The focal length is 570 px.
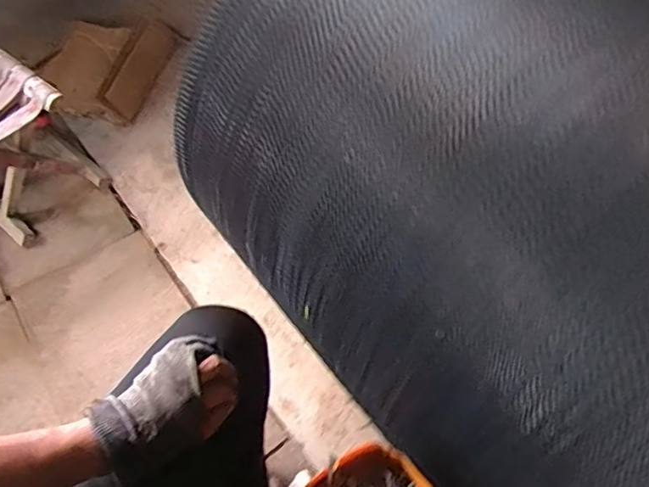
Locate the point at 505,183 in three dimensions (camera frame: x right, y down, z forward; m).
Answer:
(0.145, -0.048, 0.466)

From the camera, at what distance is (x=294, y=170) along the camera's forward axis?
1.938 ft

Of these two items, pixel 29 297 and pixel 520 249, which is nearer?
pixel 520 249

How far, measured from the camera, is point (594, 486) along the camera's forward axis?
1.407ft

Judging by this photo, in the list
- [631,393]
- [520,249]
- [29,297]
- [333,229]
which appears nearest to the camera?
[631,393]

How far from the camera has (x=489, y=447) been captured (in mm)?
488

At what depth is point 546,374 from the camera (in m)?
0.444

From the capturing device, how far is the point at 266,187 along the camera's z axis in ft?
2.049

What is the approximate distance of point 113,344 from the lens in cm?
107.3

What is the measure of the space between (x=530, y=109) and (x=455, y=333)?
0.196 meters

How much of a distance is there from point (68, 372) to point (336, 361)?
0.667 metres

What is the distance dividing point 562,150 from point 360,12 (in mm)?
241

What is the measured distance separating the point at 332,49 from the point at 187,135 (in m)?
0.265

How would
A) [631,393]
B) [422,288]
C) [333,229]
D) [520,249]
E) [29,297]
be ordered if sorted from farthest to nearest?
[29,297] > [333,229] > [422,288] > [520,249] > [631,393]

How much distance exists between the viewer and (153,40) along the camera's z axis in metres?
1.580

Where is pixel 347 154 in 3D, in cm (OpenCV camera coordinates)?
(2.2, -8.6, 54.8)

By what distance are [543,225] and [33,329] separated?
3.274 ft

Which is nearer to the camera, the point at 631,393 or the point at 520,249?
the point at 631,393

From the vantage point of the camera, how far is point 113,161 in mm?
1307

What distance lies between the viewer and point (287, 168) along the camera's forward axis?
1.959 feet

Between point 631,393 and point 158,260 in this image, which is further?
point 158,260

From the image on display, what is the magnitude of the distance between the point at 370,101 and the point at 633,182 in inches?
8.96

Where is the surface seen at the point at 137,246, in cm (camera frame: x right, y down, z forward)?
(-40.6, 0.6, 120.8)
